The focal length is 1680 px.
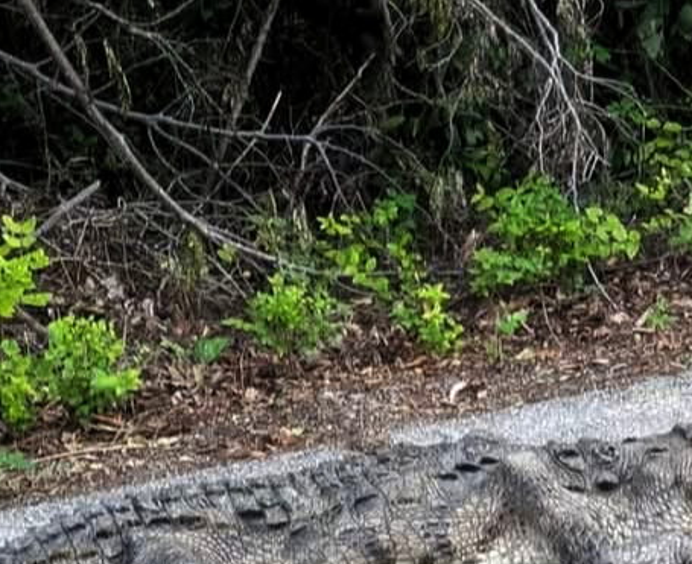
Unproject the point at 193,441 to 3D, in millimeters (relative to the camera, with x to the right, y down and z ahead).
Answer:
(-521, 546, 5726)

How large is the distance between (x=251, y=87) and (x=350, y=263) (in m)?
2.20

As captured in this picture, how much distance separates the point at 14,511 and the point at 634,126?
4361 millimetres

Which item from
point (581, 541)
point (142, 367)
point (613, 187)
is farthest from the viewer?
point (613, 187)

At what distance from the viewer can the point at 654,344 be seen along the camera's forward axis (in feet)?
21.0

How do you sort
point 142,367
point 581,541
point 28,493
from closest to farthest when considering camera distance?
point 581,541
point 28,493
point 142,367

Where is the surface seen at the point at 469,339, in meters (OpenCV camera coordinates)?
(0.49, 0.23, 6.73)

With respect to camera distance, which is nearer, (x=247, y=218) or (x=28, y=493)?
(x=28, y=493)

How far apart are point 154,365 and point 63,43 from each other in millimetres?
2509

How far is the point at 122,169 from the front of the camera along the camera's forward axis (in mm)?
8461

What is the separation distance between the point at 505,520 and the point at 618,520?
0.27 m

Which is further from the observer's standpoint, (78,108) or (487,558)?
(78,108)

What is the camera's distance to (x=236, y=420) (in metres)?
5.94

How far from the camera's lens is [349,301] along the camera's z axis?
7.01m

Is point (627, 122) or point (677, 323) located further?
point (627, 122)

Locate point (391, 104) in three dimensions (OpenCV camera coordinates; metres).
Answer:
(0.23, -0.89, 8.53)

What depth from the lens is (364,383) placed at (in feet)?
20.5

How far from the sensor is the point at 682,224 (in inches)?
285

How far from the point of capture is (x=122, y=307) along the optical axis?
7.09 m

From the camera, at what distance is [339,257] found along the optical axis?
703 cm

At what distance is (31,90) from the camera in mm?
8616

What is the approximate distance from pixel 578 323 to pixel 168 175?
2.38 meters

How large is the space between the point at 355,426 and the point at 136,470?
774mm
